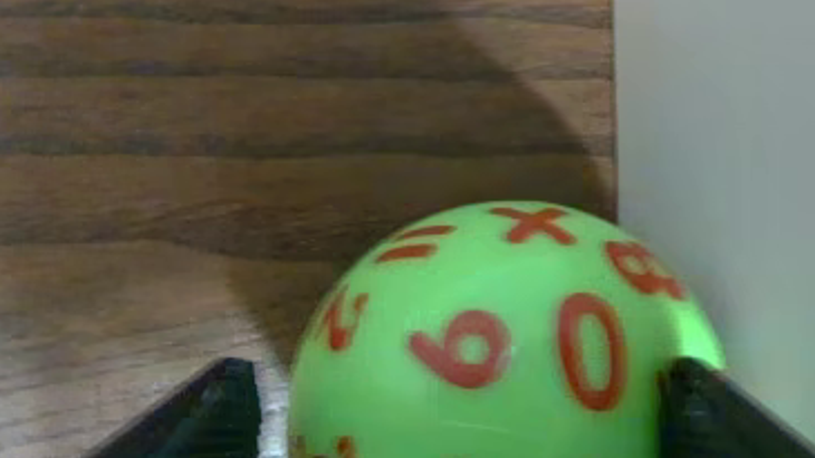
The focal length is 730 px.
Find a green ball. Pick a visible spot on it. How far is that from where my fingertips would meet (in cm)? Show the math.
Where the fingertips would meet: at (438, 399), depth ≈ 9.5 cm
Green ball: at (496, 334), depth ≈ 8.3 cm
Forward = object depth − fingertip depth = 8.3 − 9.5 = -1.2 cm
Right of the fingertips ≈ 0.7 cm
Down from the fingertips ≈ -1.2 cm
Total distance = √(forward² + right² + down²) = √((-1.2)² + 0.7² + (-1.2)²) = 1.8 cm
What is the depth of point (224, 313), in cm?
13.1
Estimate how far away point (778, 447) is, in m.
0.067
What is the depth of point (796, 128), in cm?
9.3
